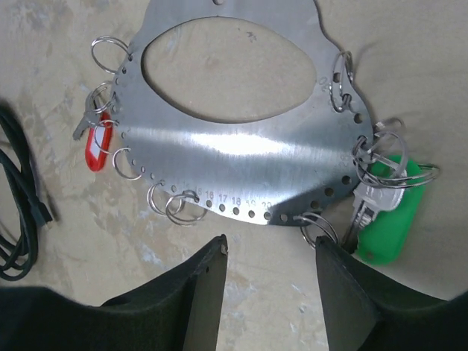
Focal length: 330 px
Which gripper side, right or left, should face away from the silver key located at (375, 200) for a sideways push, as the camera sees it?
left
If a depth image from this camera shows near things brighter, would the silver key located at (375, 200) appear brighter than the red-tagged key located at (95, 154)?
yes
If objects are stored in an array ordered by image column, with index 0 at the left, which gets the last index: the red-tagged key located at (95, 154) or the silver key located at (375, 200)?
the silver key
